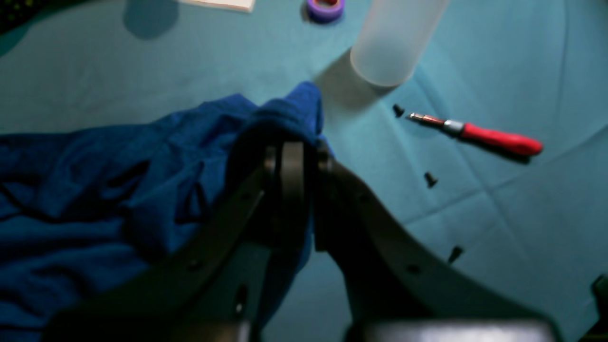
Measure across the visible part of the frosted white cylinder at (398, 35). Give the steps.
True size ≈ 6.9 cm
Endpoints: (365, 19), (424, 49)
Apparent size = √((424 − 365)² + (49 − 19)²) = 66 px
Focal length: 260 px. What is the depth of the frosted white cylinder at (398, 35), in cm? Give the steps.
Depth = focal length × true size / apparent size = 260 × 6.9 / 66 = 27.2 cm
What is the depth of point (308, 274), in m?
0.23
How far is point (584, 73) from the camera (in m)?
0.35
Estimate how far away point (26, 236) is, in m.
0.21
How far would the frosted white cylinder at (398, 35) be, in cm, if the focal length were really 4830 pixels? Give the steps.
Depth = focal length × true size / apparent size = 4830 × 6.9 / 66 = 505.0 cm
